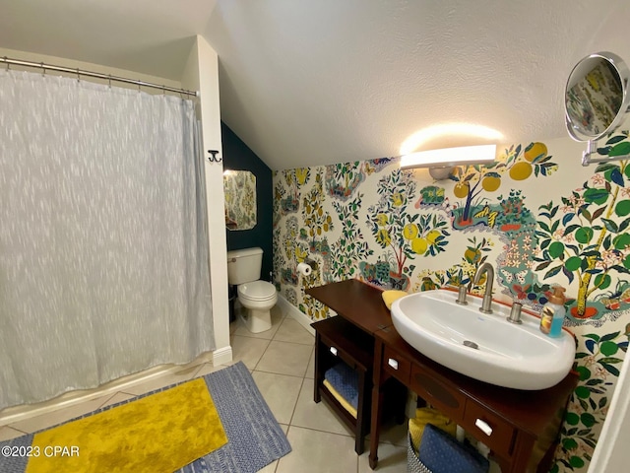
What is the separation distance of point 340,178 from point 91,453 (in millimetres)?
2107

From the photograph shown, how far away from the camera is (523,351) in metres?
0.91

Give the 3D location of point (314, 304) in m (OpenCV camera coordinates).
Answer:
(0.00, 0.62, 2.28)

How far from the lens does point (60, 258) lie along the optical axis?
1375mm

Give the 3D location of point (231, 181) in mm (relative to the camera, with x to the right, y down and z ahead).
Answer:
(-832, -547, 2482)

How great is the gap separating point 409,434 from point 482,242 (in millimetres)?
923

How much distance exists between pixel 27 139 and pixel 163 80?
1163 mm

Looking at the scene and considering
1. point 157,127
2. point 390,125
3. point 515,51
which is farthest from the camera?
point 157,127

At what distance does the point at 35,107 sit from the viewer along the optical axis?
124 centimetres

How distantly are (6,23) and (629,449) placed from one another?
114 inches

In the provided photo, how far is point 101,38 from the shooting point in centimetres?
156

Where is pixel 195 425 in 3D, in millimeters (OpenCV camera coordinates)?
(-686, 1081, 1423)

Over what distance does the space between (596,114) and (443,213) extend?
2.31ft

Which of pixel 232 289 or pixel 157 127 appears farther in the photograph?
pixel 232 289

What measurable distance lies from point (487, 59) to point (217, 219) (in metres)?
1.61

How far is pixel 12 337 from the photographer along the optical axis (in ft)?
4.39

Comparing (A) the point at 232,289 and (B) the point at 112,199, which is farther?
(A) the point at 232,289

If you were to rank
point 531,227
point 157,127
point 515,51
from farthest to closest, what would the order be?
point 157,127 > point 531,227 > point 515,51

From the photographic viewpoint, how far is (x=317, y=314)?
7.41 ft

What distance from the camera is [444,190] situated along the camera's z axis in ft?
4.12

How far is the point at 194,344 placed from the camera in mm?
1822

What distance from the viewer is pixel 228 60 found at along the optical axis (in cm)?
159
